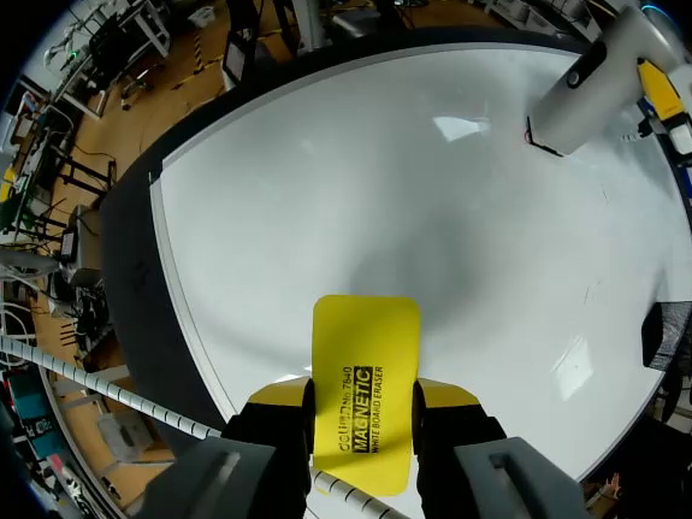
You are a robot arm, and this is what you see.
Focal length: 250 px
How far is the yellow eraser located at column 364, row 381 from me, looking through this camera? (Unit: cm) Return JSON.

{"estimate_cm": 9.9}

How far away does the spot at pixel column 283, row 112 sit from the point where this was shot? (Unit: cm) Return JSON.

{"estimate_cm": 20.4}

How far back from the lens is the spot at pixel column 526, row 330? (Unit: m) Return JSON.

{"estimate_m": 0.161}

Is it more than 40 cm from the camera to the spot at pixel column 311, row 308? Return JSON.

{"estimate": false}

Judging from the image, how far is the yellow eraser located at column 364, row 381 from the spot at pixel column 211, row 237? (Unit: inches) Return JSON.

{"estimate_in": 6.7}

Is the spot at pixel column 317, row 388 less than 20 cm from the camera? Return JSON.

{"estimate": true}

